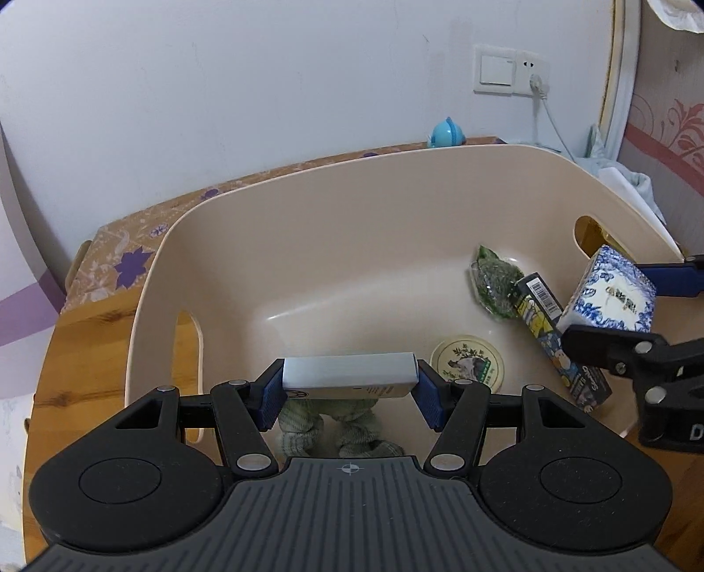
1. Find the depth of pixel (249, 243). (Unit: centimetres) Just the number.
22.5
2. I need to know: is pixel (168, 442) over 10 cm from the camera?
Nope
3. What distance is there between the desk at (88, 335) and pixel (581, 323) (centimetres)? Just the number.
43.2
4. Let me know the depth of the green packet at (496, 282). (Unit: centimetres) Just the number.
24.6
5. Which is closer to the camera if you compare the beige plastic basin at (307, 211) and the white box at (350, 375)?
white box
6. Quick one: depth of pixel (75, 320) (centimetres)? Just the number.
29.6
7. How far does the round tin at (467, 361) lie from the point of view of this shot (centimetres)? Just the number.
20.5
